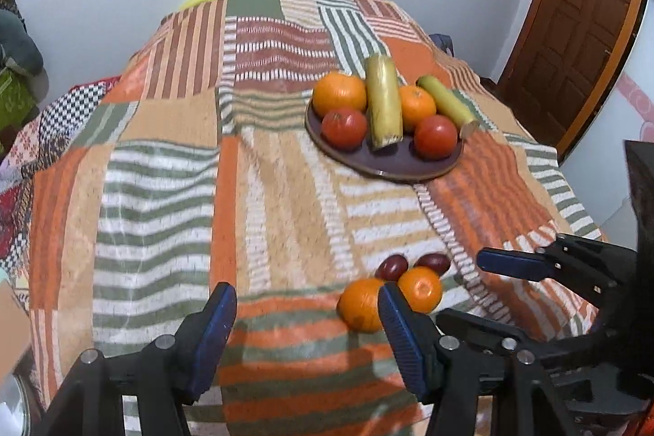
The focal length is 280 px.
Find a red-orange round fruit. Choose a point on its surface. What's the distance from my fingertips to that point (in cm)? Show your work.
Where the fingertips would meet: at (308, 288), depth: about 13.1 cm
Red-orange round fruit: at (344, 127), depth: about 26.4 cm
Ahead = object depth - fingertip depth = 26.4 - 13.1 = 13.3 cm
Right of the fingertips: about 3.6 cm
Down from the fingertips: about -12.2 cm
Distance = sqrt(ahead^2 + right^2 + down^2) = sqrt(13.3^2 + 3.6^2 + (-12.2)^2) = 18.4 cm
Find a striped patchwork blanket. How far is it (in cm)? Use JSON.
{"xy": [173, 182], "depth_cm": 25.2}
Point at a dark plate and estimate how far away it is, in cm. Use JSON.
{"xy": [397, 161], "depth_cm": 28.8}
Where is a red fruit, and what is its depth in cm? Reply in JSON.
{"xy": [435, 135], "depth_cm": 26.3}
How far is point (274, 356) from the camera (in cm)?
15.7
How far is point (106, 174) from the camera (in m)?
0.214
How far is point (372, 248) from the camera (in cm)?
21.7
